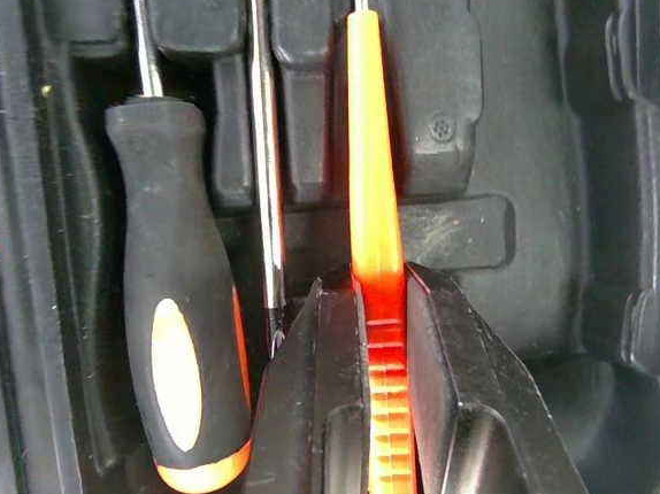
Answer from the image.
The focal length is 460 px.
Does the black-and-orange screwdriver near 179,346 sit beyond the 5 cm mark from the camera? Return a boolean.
True
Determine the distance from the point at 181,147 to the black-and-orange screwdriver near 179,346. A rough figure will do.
I'd say 4 cm.
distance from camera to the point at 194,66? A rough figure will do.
That's 9 cm.
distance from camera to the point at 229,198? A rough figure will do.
9 cm.
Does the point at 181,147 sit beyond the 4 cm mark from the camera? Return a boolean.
True
